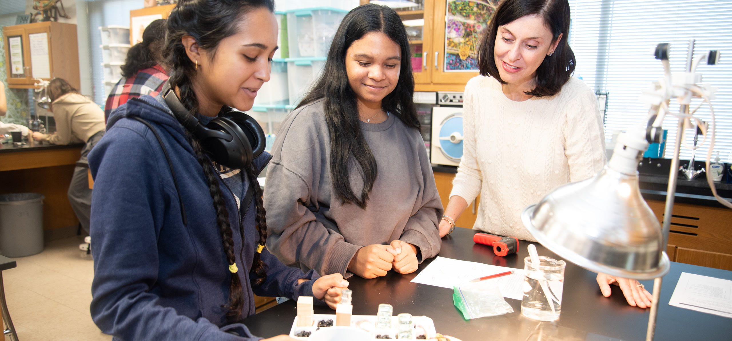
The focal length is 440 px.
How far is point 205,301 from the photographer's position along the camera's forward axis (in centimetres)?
84

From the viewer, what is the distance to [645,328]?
901 mm

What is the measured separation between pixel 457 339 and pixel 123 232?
0.60m

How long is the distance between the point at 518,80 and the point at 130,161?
1.21 meters

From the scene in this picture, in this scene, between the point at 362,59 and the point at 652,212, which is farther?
the point at 362,59

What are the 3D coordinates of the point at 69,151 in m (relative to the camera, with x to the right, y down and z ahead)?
(-2.62, -0.17, 3.91)

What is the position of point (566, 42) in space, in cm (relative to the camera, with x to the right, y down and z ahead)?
(64, -41, 142)

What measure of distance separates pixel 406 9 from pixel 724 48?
1921mm

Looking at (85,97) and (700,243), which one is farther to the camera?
(85,97)

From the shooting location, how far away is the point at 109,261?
68 cm

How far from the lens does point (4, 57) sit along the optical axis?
500 cm

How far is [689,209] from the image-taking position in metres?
2.21

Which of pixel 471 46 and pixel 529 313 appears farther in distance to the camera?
pixel 471 46

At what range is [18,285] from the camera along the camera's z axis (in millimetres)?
3066

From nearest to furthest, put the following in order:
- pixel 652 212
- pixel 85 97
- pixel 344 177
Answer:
pixel 652 212 < pixel 344 177 < pixel 85 97

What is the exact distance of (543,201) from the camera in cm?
55

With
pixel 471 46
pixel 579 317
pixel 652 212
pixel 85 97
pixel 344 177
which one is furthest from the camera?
pixel 85 97

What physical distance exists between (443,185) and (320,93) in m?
1.73

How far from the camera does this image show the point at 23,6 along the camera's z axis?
509cm

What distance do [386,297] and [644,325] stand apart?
21.2 inches

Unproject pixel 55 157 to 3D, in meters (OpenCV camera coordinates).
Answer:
(-2.67, -0.11, 3.80)

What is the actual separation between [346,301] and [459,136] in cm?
204

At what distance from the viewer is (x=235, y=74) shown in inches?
32.8
